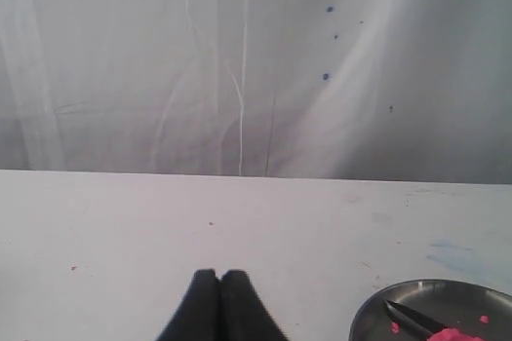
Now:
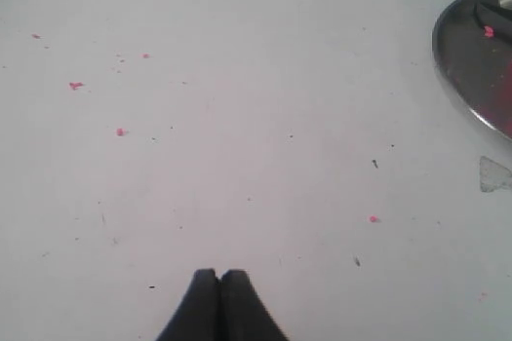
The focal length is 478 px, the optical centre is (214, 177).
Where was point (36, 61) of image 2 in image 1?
out of view
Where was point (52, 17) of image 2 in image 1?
[41, 317]
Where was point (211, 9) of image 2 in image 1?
[173, 303]
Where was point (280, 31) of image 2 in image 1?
hidden
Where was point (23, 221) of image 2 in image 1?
out of view
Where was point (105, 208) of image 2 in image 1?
out of view
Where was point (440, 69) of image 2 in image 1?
out of view
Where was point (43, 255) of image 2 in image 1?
out of view
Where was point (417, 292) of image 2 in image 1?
out of view
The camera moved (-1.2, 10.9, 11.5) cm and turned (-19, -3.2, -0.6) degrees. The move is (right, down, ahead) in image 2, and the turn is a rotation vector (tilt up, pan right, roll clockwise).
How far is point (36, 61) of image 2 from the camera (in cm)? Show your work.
Match in image 1: out of view, so can't triangulate
Estimated depth: about 36.9 cm
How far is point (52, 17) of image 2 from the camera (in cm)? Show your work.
Match in image 1: (41, 317)
Lens distortion: small
Without the rotation = (41, 317) rotated by (19, 3.2, 0.6) degrees = (76, 152)
Disparity in y = 152 - 17 = 135 px
Pixels from centre = 152 - 177 = -25 px
Depth = (focal length * move down - pixels from centre * move ahead) / disparity = (478 * 10.9 - (-25) * 11.5) / 135 = (5210.2 - (-287.5)) / 135 = 5497.7 / 135 = 40.7 cm
